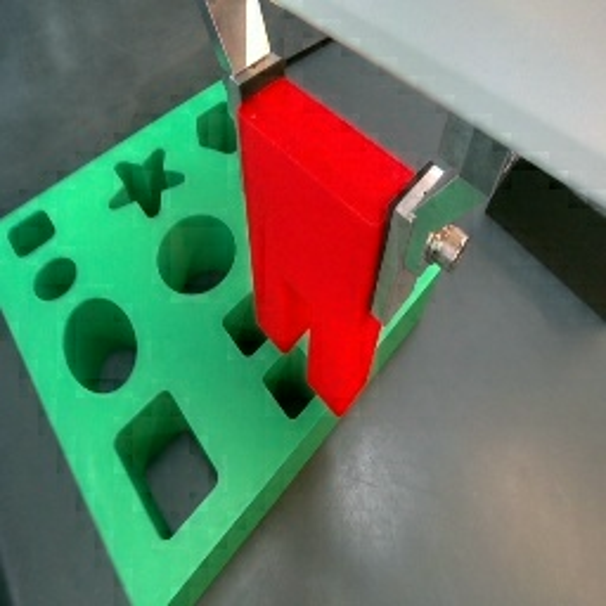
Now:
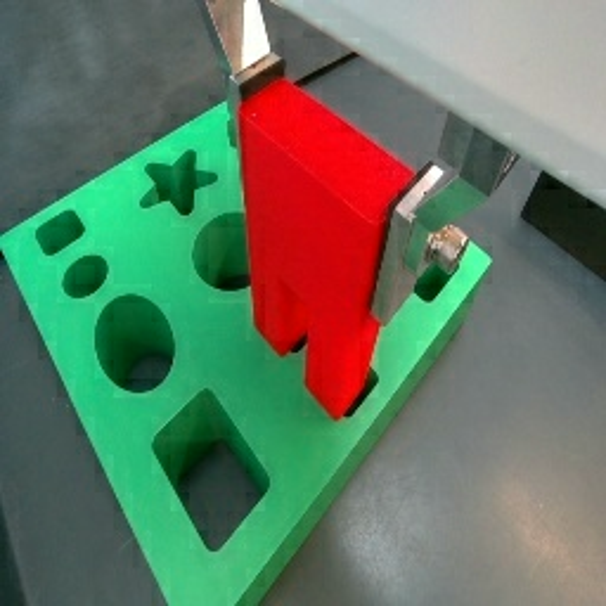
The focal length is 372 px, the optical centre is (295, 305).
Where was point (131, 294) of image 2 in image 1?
[97, 297]
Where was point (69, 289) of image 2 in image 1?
[39, 292]
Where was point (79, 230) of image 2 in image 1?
[49, 232]
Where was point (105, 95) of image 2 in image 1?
[78, 88]
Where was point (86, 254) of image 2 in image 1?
[55, 256]
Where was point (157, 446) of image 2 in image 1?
[119, 445]
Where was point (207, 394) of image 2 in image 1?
[166, 395]
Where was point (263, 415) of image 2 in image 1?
[217, 416]
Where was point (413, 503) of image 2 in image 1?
[361, 493]
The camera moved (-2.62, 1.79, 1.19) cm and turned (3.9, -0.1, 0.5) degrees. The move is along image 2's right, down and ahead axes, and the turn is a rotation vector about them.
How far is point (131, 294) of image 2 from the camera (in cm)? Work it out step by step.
In image 1: (97, 297)
Lens distortion: small
With the camera's turn undone = (97, 297) rotated by (-3.9, 0.1, -0.5) degrees = (98, 324)
Disparity in x = 98 - 131 = -33 px
Pixels from centre = 98 - 295 = -197 px
Depth = (focal length * move right - pixels from centre * move ahead) / disparity = (372 * (-2.62) - (-197) * 1.19) / (-33) = (-974.64 - (-234.43)) / (-33) = -740.21 / (-33) = 22.4 cm
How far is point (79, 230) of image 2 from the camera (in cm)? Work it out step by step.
In image 1: (49, 232)
Lens distortion: small, but non-square pixels can throw off triangulation
Estimated depth: about 26.3 cm
